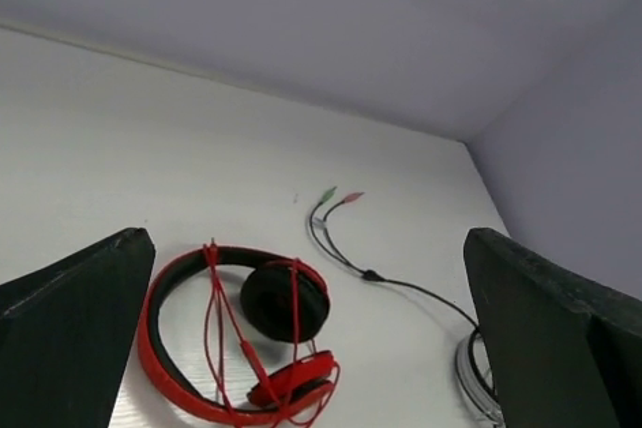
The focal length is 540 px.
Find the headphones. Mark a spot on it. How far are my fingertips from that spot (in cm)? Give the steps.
Where the fingertips would meet: at (306, 237), depth ≈ 14.9 cm
Headphones: at (285, 295), depth ≈ 50.9 cm
Ahead = object depth - fingertip depth = 50.9 - 14.9 = 36.0 cm
Right of the fingertips ≈ -3.4 cm
Down from the fingertips ≈ 9.4 cm
Total distance = sqrt(ahead^2 + right^2 + down^2) = sqrt(36.0^2 + (-3.4)^2 + 9.4^2) = 37.4 cm
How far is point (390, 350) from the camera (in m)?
0.634
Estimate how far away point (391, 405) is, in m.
0.588
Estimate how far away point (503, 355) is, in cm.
11.5
